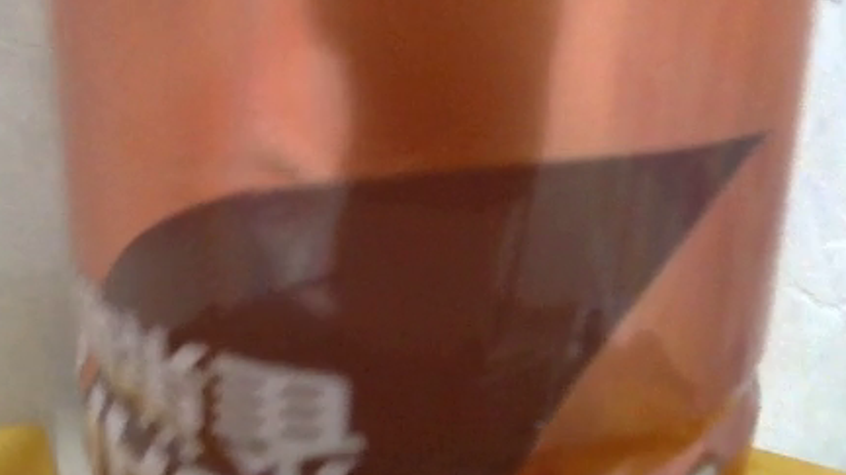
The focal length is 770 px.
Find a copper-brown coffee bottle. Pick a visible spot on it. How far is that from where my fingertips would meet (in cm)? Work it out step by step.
Where the fingertips would meet: at (325, 465), depth: about 9.3 cm
Copper-brown coffee bottle: at (428, 153), depth: about 8.3 cm
Forward = object depth - fingertip depth = 8.3 - 9.3 = -1.0 cm
Right of the fingertips: about 1.1 cm
Down from the fingertips: about -3.7 cm
Distance = sqrt(forward^2 + right^2 + down^2) = sqrt((-1.0)^2 + 1.1^2 + (-3.7)^2) = 4.0 cm
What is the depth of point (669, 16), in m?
0.098
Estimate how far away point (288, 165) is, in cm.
8.0
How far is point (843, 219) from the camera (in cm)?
11.3
